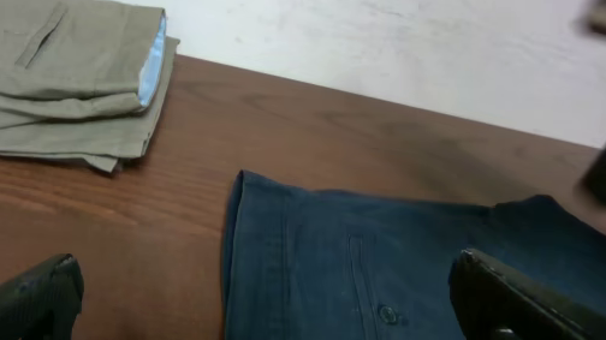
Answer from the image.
How far is the blue cloth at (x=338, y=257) displaced sideways from the gripper fingers (mm)? Tell me briefly.
Answer: Best guess: 61 mm right.
Please estimate how far the blue cloth lies ahead of the gripper tips along its pointing axis. (in mm) Tell me briefly.
Answer: 182 mm ahead.
